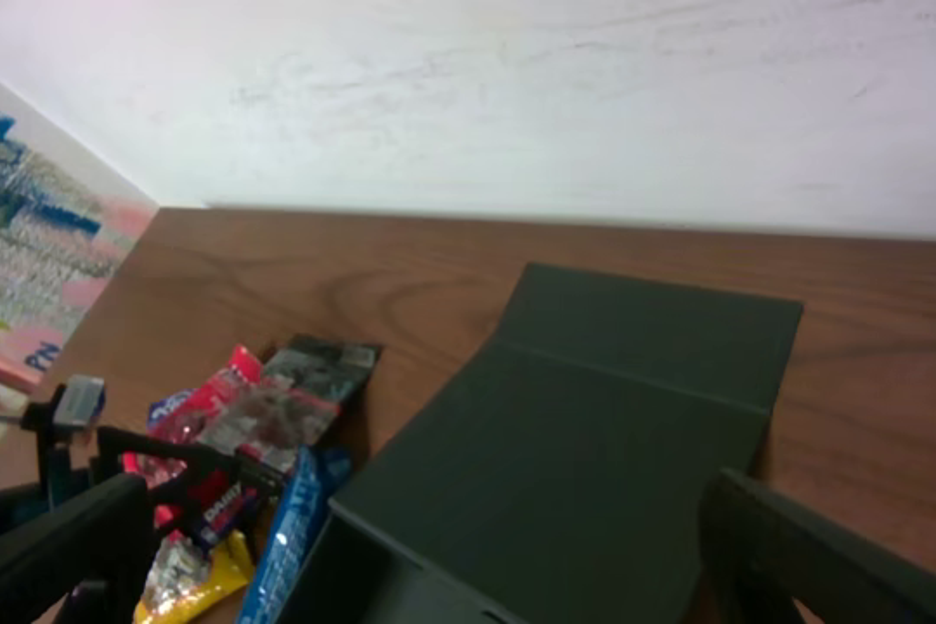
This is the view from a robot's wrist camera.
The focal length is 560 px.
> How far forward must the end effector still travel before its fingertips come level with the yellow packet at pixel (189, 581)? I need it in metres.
0.246
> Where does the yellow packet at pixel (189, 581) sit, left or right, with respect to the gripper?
left
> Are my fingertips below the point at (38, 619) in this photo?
no
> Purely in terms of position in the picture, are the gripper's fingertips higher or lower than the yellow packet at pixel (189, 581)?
higher
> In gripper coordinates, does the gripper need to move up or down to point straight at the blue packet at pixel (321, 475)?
down
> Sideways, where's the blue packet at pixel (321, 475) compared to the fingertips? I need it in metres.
0.076 left
